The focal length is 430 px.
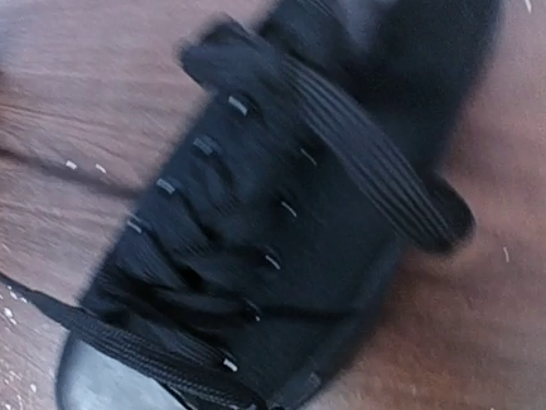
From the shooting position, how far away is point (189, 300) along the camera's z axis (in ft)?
0.379

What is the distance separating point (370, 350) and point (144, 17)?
0.195m

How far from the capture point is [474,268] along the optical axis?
0.444 ft

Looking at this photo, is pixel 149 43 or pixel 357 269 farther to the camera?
pixel 149 43

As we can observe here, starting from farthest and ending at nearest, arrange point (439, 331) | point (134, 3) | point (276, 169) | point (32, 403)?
point (134, 3)
point (32, 403)
point (439, 331)
point (276, 169)

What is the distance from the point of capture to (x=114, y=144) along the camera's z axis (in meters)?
0.195

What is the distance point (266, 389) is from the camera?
11.6 centimetres

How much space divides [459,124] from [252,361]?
0.358ft

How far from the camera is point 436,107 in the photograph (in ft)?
0.396

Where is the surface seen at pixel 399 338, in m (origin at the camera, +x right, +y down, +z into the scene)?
(0.044, 0.046, 0.139)

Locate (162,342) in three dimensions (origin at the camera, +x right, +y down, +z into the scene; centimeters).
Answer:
(-3.1, 3.9, 11.5)

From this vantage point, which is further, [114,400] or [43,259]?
[43,259]

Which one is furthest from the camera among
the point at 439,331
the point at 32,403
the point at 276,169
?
the point at 32,403

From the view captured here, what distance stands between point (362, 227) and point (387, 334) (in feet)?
0.156

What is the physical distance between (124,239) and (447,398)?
12.0 centimetres

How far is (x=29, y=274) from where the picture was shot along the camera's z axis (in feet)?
0.653

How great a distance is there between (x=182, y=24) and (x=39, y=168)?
4.34 inches

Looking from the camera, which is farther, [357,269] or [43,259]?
[43,259]

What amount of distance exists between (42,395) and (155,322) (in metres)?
0.125

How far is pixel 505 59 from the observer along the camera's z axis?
14.4 centimetres

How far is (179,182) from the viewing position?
4.71 inches

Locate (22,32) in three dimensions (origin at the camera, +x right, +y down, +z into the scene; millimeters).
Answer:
(-177, -122, 250)

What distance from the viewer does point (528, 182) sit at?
0.439 ft
